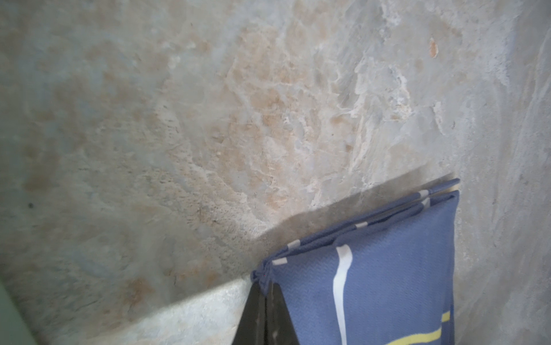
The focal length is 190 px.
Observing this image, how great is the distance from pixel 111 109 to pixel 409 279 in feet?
0.648

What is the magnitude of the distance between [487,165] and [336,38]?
0.173 metres

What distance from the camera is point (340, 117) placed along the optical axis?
0.109 metres

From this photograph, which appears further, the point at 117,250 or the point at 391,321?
the point at 391,321

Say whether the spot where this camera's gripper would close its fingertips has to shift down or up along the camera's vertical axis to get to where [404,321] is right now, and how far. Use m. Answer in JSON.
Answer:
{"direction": "down", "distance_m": 0.050}

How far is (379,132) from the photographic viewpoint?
4.72 inches

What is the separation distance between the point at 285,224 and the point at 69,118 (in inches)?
3.95

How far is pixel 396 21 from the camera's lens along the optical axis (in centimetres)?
11.2

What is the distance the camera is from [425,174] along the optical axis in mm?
139

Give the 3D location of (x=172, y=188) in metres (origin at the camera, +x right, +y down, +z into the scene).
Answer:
(-0.044, 0.005, 0.086)

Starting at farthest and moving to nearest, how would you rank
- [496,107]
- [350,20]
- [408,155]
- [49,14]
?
[496,107], [408,155], [350,20], [49,14]

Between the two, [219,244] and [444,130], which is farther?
[444,130]

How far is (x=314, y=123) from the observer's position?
0.342 ft

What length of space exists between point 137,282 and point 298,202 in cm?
8.4

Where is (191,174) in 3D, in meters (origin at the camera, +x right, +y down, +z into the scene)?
(-0.036, -0.001, 0.088)

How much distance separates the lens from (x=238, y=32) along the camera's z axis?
8.5cm

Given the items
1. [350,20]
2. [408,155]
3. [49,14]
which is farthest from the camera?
[408,155]

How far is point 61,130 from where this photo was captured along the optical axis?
7.1 cm

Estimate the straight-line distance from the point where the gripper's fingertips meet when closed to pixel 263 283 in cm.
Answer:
0.8

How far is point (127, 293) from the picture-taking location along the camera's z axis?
8.6cm

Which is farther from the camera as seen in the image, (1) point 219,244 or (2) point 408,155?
(2) point 408,155

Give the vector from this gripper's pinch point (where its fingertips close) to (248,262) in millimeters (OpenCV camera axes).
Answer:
(-11, -8, 7)

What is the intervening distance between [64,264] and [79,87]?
0.213ft

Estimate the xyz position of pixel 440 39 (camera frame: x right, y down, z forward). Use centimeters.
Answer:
(11.1, -8.4, 12.6)

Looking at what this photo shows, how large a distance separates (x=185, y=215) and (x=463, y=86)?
202mm

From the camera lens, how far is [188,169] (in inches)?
3.42

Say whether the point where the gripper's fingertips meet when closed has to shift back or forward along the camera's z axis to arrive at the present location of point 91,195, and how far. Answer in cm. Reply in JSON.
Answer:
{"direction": "back", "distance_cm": 1.9}
